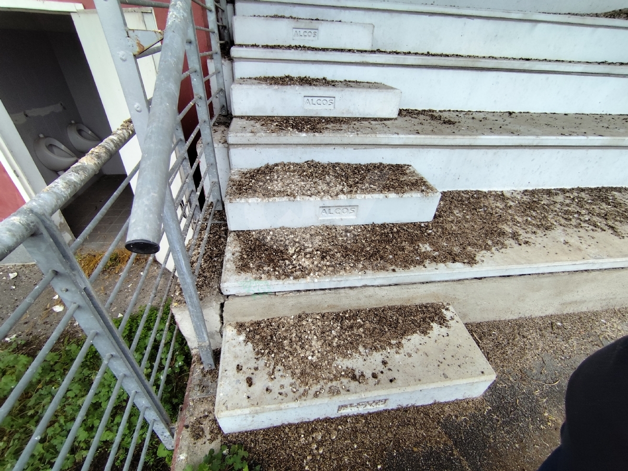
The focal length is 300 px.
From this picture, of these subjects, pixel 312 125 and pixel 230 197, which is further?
pixel 312 125

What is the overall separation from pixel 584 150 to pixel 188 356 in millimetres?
3157

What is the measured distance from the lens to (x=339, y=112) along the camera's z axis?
2061mm

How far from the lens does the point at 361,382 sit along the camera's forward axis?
1.29 metres

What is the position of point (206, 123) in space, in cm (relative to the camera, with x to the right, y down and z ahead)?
(-57, -60, 161)

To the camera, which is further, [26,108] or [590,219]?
[26,108]

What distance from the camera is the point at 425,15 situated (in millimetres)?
2436

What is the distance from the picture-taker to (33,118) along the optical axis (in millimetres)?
3512

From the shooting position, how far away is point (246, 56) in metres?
2.10

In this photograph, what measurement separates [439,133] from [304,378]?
65.2 inches

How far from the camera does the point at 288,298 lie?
151 cm

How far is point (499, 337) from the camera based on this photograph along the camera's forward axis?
1957mm

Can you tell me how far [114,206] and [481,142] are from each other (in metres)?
4.38

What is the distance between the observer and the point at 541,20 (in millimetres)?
2539

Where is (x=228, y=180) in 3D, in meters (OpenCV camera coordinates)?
(-0.48, -0.31, 1.70)

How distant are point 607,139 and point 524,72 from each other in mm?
750

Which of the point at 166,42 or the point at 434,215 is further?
the point at 434,215

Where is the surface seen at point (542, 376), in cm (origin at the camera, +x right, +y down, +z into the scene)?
(137, 85, 182)

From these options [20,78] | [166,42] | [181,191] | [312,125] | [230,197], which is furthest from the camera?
[20,78]

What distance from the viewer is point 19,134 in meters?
3.23

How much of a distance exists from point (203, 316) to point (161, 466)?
0.94m

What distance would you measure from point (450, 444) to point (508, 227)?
4.25 ft

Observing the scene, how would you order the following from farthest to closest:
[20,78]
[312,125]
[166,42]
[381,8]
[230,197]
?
1. [20,78]
2. [381,8]
3. [312,125]
4. [230,197]
5. [166,42]
